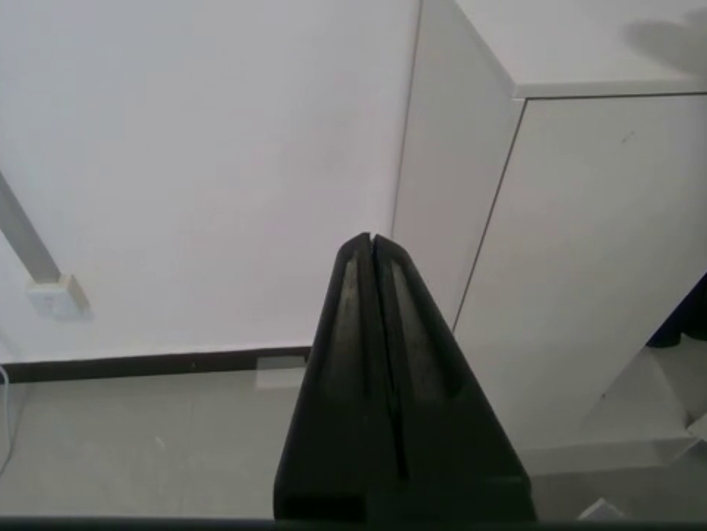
measured depth of point (149, 233): 0.740 meters
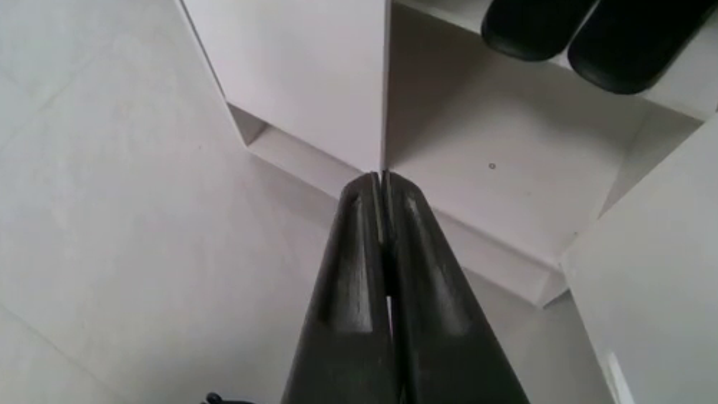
measured depth of point (50, 39): 0.999 meters
